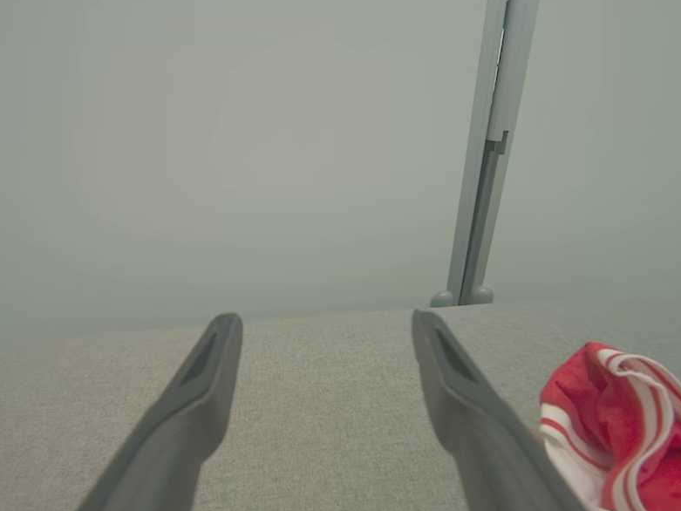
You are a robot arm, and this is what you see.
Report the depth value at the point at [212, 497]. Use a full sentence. In camera coordinates, the point at [212, 497] has a depth of 211 mm.
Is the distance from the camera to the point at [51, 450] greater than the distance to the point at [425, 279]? No.
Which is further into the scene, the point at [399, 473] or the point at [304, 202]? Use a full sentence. Measured from the camera, the farther of the point at [399, 473] and the point at [304, 202] is the point at [304, 202].
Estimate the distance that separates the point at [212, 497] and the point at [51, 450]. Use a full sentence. The segment joining the point at [212, 497] and the point at [51, 450] has a length of 112 mm.
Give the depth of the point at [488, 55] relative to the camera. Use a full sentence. The point at [488, 55] has a depth from the camera of 621 mm.
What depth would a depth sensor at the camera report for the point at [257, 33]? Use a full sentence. Judging by eye, the point at [257, 33] is 554 mm from the camera.
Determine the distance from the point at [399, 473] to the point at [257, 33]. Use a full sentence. The point at [399, 473] and the point at [257, 33] sit about 533 mm from each other.
